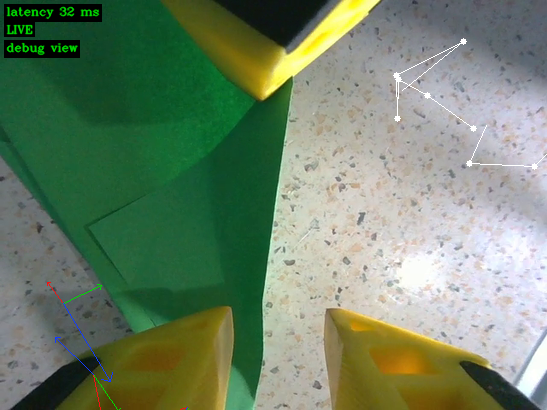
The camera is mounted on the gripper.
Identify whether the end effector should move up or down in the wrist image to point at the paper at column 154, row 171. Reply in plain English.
Up, toward the paper at column 154, row 171.
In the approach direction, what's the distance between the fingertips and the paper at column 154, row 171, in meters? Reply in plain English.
I'd say 0.038 metres.
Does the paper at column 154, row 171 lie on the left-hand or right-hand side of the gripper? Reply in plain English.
My answer: left.
